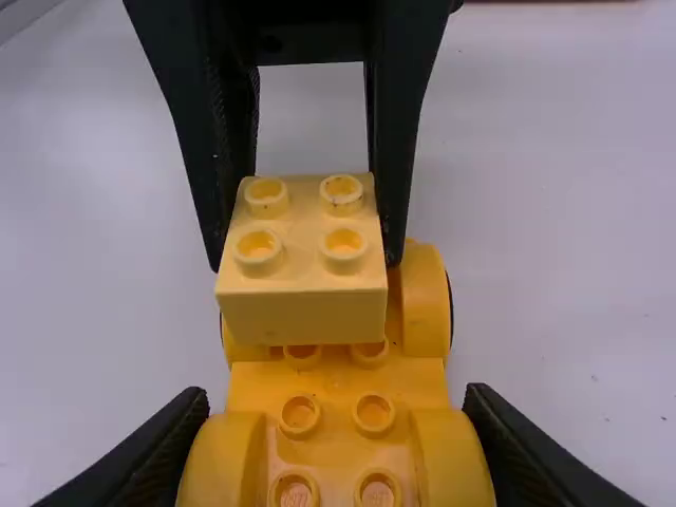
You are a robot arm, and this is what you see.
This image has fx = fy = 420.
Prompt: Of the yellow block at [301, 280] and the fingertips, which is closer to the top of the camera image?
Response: the yellow block at [301, 280]

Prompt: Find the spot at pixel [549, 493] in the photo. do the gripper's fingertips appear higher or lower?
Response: higher

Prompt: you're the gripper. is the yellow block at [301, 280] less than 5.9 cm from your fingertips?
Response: yes

